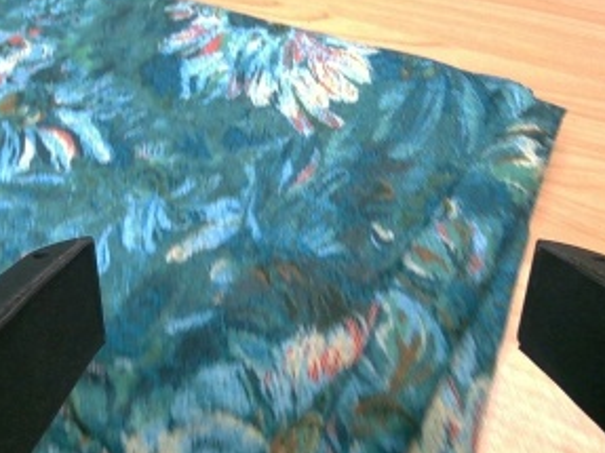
### depth from camera for the spot at <108, 310>
In centimetres, please.
15.0cm

### From this vantage point, how far off is the spot at <226, 70> in centimetres?
21.3cm

### Could you figure out which of the spot at <525, 237> and the spot at <513, 401> is farther away?
The spot at <525, 237>

### Does the spot at <433, 190> appear closer to the camera than the spot at <391, 3> in this picture? Reply YES or NO.
YES

### Estimate the distance between the camera and the spot at <310, 180>. In centimetres, please.
17.7cm

